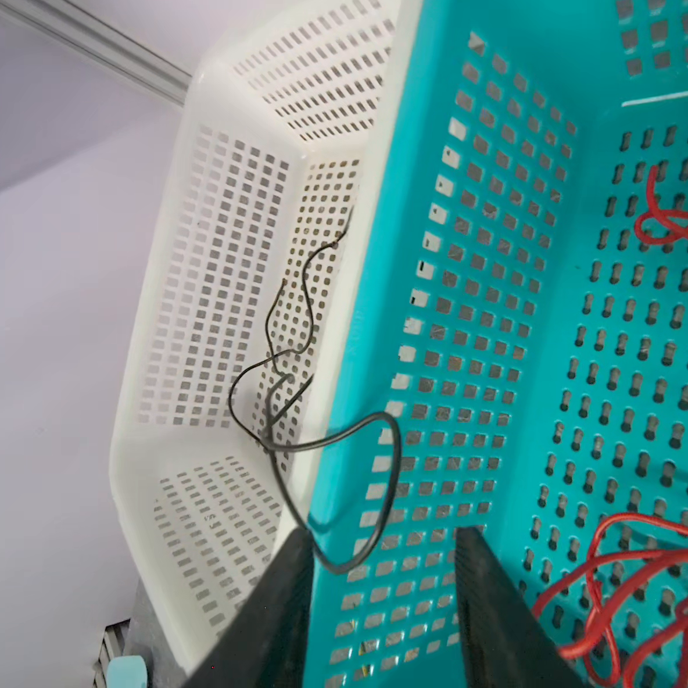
approach-axis distance from fingertips to the teal basket at 595,374 (inches) = 3.6
gripper-frame offset to the white basket at 293,98 (inches; positive means right and up and forward) = (-2.6, 3.9, 11.4)
sideways alignment to the teal basket at 595,374 (inches; count right as positive) = 4.0
